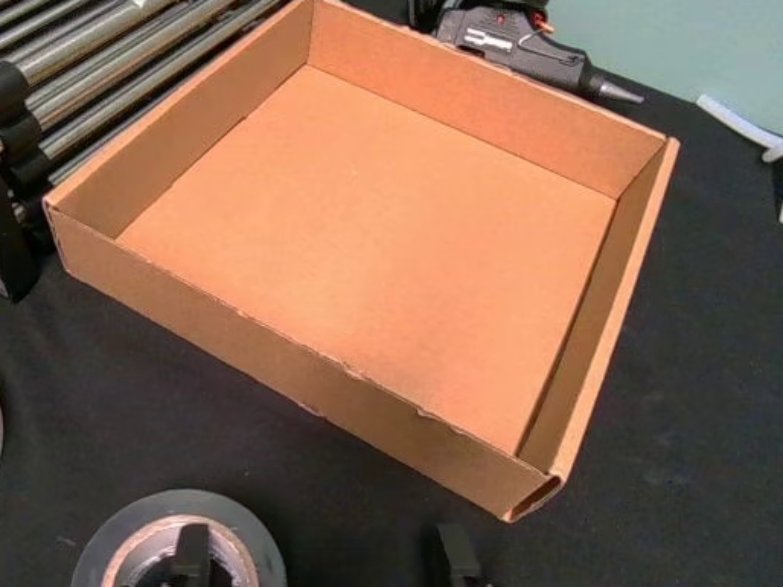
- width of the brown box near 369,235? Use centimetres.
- About 20.1 centimetres
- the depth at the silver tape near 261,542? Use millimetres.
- About 182 millimetres
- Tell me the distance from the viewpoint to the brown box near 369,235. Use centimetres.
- About 27.5 centimetres
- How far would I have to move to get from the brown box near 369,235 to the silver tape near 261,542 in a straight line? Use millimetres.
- About 152 millimetres
